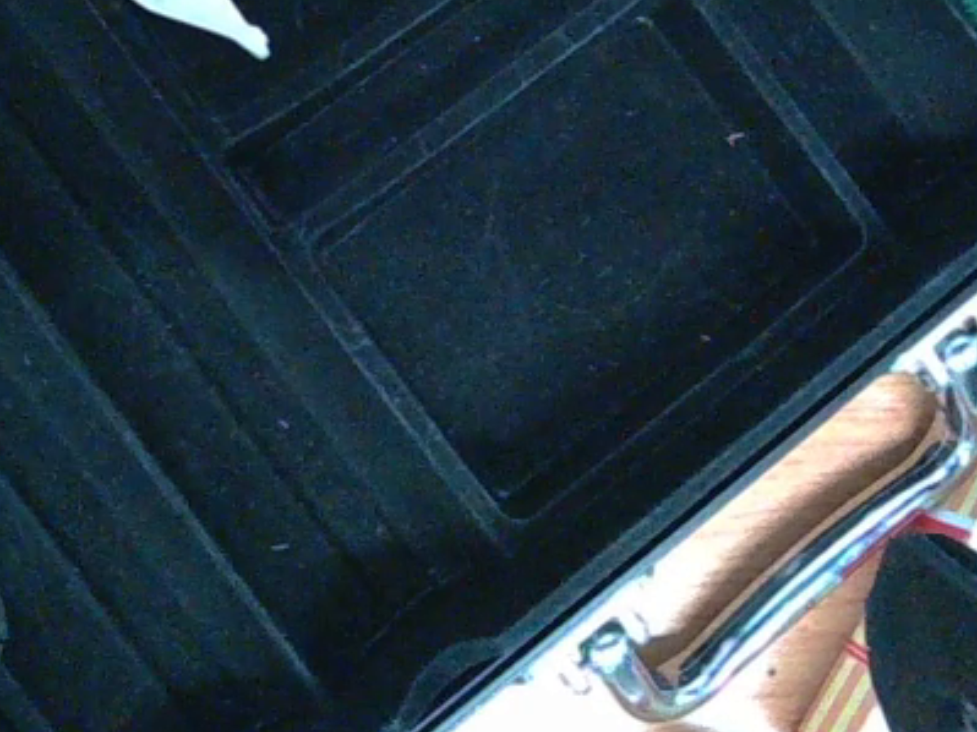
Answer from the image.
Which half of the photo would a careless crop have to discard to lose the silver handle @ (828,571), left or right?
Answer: right
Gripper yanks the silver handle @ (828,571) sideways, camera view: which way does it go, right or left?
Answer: left
